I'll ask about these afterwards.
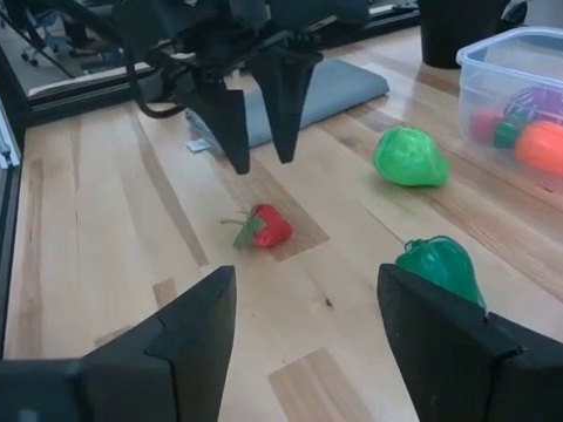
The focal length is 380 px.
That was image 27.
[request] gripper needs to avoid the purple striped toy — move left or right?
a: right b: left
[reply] b: left
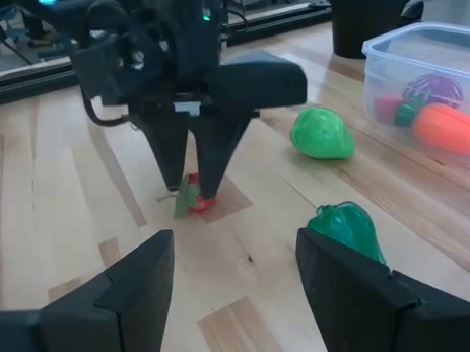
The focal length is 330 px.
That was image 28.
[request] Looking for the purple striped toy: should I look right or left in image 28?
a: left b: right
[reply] b: right
